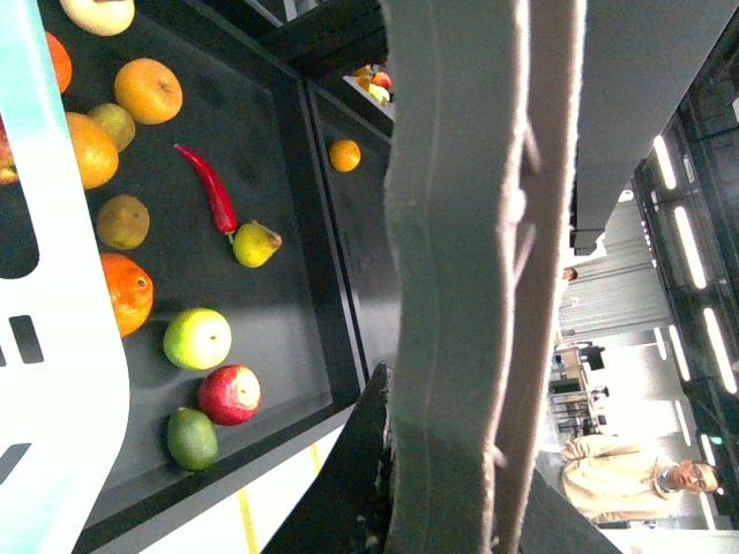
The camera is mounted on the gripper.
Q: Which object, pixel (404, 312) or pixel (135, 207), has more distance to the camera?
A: pixel (135, 207)
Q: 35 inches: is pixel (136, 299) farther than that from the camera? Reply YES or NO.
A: NO
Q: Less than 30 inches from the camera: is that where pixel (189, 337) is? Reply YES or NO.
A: YES
